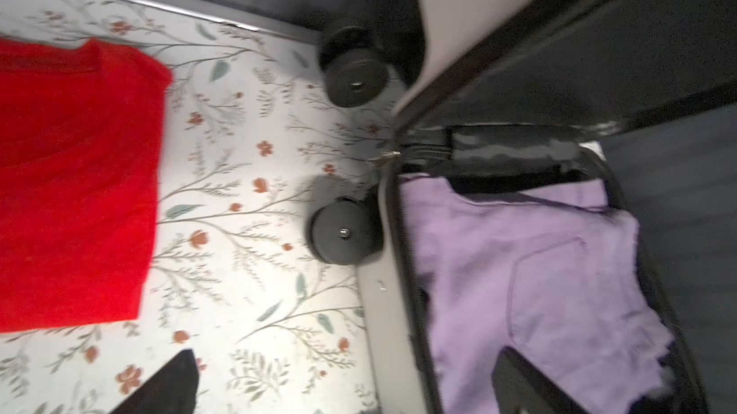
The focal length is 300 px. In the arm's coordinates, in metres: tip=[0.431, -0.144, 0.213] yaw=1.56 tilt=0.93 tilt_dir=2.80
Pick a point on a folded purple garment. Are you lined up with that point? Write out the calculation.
Folded purple garment: at (542, 277)
Where the gripper would land if it went straight down: (250, 342)
Error right in the image: about 0.287 m
Error up in the image: about 0.056 m
Image right, in the arm's axes = (cos(yaw), sin(yaw)) = (cos(1.56), sin(1.56)) = (0.011, 1.000)
Image up, in the arm's axes = (-sin(yaw), cos(yaw)) = (-1.000, 0.011)
Move = error right * image right + error up * image up = 0.287 * (0.011, 1.000) + 0.056 * (-1.000, 0.011) = (-0.053, 0.288) m
Target = tip + move = (0.431, -0.144) + (-0.053, 0.288) = (0.378, 0.144) m
Length of the move = sqrt((-0.053)^2 + 0.288^2) = 0.293 m
Lined up (within 0.02 m)? 0.293 >= 0.02, so no
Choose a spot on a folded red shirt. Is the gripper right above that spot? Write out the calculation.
Folded red shirt: at (32, 184)
Where the gripper would land if it went straight down: (250, 342)
Error right in the image: about -0.168 m
Error up in the image: about 0.103 m
Image right, in the arm's axes = (cos(yaw), sin(yaw)) = (cos(1.56), sin(1.56)) = (0.011, 1.000)
Image up, in the arm's axes = (-sin(yaw), cos(yaw)) = (-1.000, 0.011)
Move = error right * image right + error up * image up = -0.168 * (0.011, 1.000) + 0.103 * (-1.000, 0.011) = (-0.105, -0.167) m
Target = tip + move = (0.431, -0.144) + (-0.105, -0.167) = (0.326, -0.311) m
Length of the move = sqrt((-0.105)^2 + (-0.167)^2) = 0.197 m
Lined up (within 0.02 m)? 0.197 >= 0.02, so no
